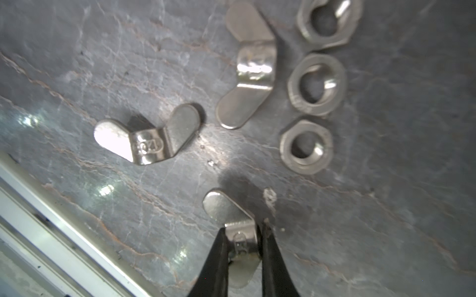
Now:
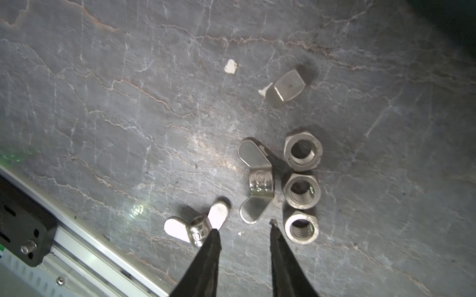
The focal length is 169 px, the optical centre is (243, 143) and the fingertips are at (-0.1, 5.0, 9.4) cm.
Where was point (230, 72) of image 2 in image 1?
out of view
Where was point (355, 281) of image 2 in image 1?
[361, 245]
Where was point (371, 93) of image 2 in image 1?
out of view
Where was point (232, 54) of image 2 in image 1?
out of view
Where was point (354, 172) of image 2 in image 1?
[392, 75]
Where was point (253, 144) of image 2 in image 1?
[251, 7]
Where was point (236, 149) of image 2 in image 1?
[223, 21]
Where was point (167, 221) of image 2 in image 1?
[99, 128]
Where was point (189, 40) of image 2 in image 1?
out of view
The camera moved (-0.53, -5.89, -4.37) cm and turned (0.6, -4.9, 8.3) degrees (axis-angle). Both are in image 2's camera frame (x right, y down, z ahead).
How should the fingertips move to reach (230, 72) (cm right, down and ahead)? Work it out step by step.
In image 1: out of view, so can't triangulate
Estimated depth ≈ 11.8 cm
Right of the camera ≈ -1.0 cm
Down from the camera ≈ -4.6 cm
Offset = (right, down, depth) − fingertips = (-1.0, -4.6, 11.8) − (-0.1, 5.0, 9.4) = (-0.9, -9.6, 2.4) cm
Is that point where the fingertips would close? no
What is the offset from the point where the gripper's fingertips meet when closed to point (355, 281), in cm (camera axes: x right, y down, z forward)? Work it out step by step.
In image 1: (361, 245)
Lens distortion: small
With the camera's turn undone = (361, 245) rotated by (-0.6, 4.9, -8.3) degrees = (400, 234)
Parallax in y = 234 − 281 = -47 px
Pixels from centre = 234 − 143 = 91 px
Depth = (focal length × move down − pixels from centre × move ahead) ÷ parallax = (169 × (-5.89) − 91 × (-4.37)) ÷ (-47) = (-995.41 − (-397.67)) ÷ (-47) = -597.74 ÷ (-47) = 12.7 cm
Right of the camera ≈ 8.4 cm
Down from the camera ≈ 9.8 cm
Offset = (right, down, depth) − fingertips = (8.4, 9.8, 12.7) − (-0.1, 5.0, 9.4) = (8.5, 4.8, 3.3) cm
Is that point where the fingertips would close? no
